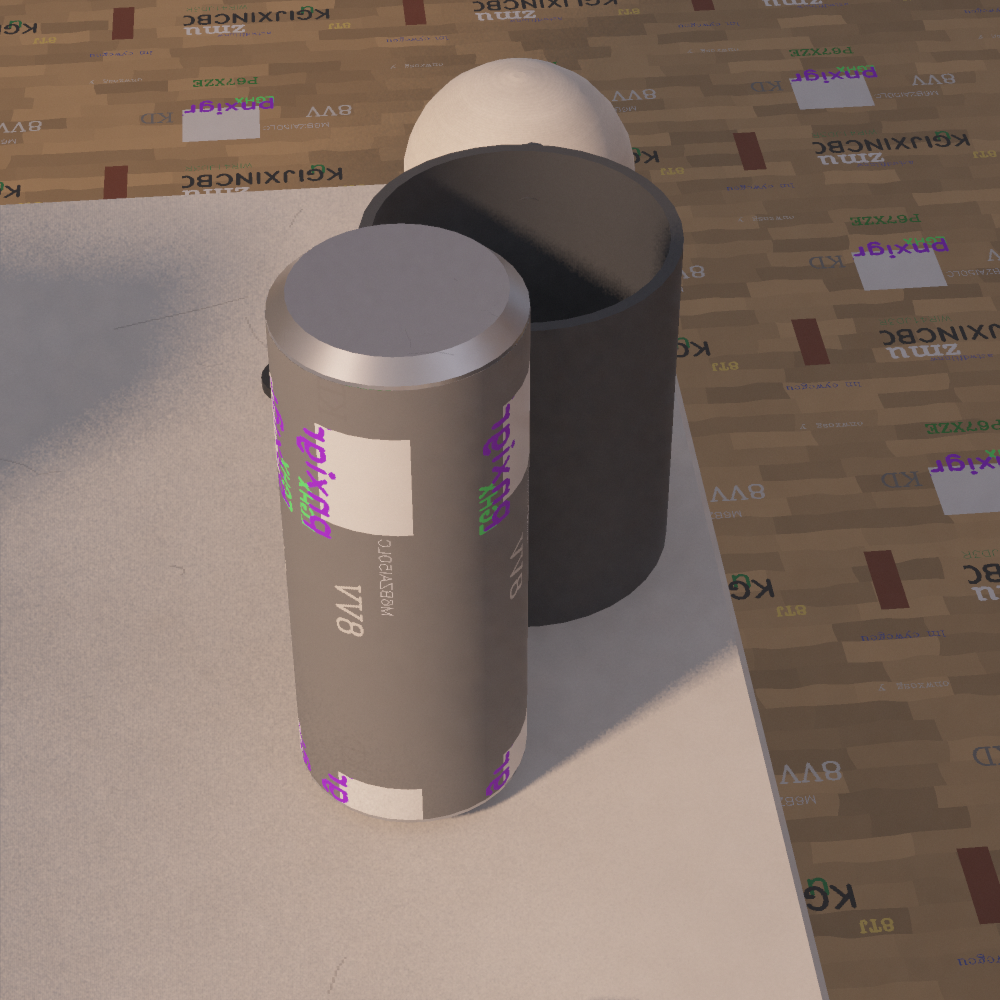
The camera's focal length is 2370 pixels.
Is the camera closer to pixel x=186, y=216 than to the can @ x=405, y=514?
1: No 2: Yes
1
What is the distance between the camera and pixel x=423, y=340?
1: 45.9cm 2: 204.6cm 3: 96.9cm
1
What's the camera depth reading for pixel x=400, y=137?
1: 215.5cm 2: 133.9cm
1
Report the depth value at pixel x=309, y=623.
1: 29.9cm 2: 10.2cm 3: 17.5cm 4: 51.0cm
4
